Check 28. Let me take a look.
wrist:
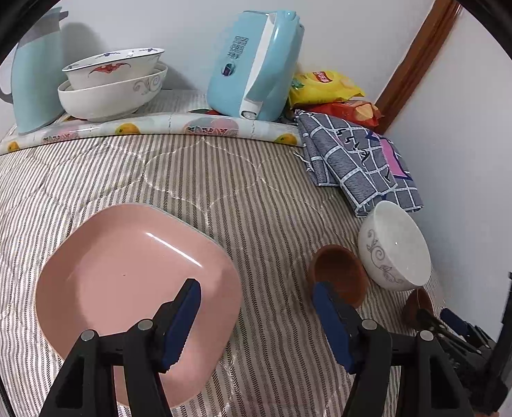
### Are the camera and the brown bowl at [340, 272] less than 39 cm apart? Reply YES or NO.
YES

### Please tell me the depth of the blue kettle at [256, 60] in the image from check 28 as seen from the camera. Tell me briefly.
Estimated at 25.1 cm.

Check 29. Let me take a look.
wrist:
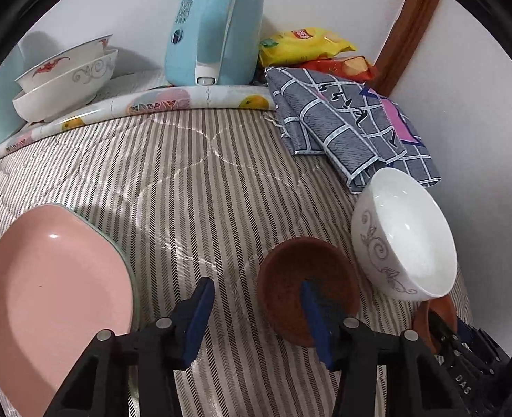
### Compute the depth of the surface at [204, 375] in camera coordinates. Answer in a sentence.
The surface at [204, 375] sits about 10.0 cm away.

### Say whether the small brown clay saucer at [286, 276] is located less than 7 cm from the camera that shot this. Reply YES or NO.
NO

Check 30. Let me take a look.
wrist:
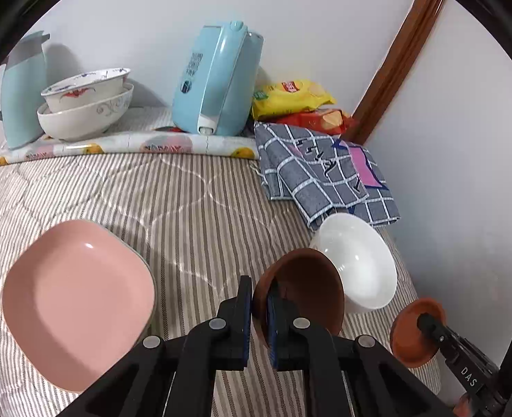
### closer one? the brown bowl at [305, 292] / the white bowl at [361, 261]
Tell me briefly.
The brown bowl, it seems.

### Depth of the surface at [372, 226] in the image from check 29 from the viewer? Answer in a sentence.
The surface at [372, 226] in the image from check 29 sits about 12.8 cm away.

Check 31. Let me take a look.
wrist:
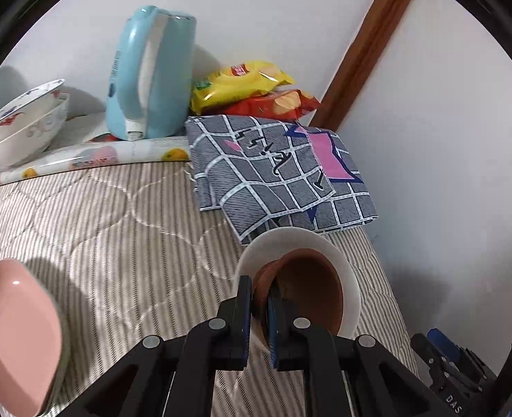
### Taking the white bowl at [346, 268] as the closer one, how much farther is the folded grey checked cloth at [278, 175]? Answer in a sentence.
The folded grey checked cloth at [278, 175] is 8.8 cm farther back.

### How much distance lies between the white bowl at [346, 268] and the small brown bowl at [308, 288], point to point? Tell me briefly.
Approximately 7.8 cm.

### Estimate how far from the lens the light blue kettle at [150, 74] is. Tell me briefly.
21.2 cm or so.

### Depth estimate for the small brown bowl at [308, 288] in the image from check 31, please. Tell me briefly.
13.6 cm or so.

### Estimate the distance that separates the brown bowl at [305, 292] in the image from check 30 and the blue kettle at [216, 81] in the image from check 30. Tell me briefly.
Around 25.6 cm, point to point.

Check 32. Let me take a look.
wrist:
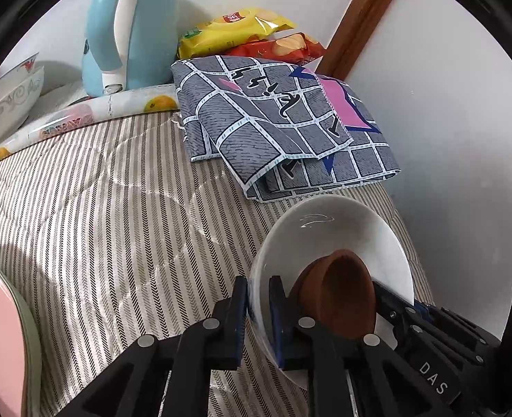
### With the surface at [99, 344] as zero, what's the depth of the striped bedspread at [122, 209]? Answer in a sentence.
The striped bedspread at [122, 209] is 5.7 cm farther back.

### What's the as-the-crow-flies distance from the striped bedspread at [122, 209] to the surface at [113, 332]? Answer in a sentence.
My estimate is 9.5 cm.

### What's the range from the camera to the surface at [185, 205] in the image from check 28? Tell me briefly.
Estimated at 21.9 cm.

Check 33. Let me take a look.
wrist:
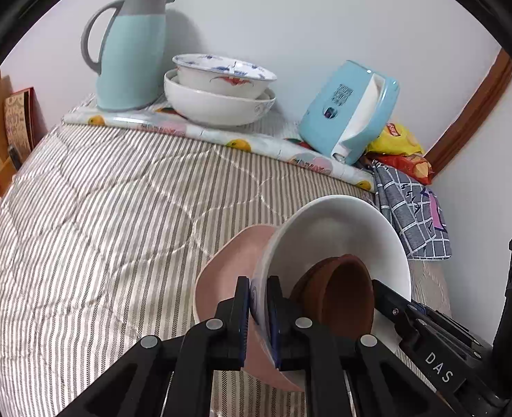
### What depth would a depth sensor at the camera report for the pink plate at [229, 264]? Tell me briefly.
About 16.8 cm.

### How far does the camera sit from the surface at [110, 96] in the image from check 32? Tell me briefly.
17.4 cm, roughly.

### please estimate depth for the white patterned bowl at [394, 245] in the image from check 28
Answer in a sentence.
It's 25.6 cm away.

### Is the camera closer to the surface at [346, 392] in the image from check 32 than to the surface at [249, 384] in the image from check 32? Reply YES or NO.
YES

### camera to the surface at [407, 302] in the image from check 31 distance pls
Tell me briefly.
Roughly 34.0 cm from the viewpoint.

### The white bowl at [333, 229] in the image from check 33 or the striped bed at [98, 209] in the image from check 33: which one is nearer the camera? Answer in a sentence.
The white bowl is closest.

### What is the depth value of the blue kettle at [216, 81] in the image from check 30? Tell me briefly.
Approximately 23.4 cm.

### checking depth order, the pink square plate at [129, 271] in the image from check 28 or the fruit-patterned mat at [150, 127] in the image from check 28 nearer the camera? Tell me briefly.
Going with the pink square plate.

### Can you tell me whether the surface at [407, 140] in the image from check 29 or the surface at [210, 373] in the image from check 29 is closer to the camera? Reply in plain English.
Going with the surface at [210, 373] in the image from check 29.

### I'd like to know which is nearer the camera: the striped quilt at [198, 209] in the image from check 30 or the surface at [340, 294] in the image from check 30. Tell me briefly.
the surface at [340, 294] in the image from check 30

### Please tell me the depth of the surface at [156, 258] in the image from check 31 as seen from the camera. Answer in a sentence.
The depth is 19.5 cm.

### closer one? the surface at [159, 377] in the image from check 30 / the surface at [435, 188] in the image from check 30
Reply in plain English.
The surface at [159, 377] in the image from check 30, by the look of it.

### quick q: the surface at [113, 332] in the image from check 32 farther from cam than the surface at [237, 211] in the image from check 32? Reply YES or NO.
NO

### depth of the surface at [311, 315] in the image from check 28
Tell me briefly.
Somewhere near 18.5 cm.

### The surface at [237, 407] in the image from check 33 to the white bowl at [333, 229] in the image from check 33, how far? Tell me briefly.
About 17.8 cm, straight-line.

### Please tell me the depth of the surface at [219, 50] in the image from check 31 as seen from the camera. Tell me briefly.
Roughly 33.9 cm.

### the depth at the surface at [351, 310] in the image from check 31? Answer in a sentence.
That's 16.6 cm.

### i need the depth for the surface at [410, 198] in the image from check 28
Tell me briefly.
Depth: 34.5 cm.

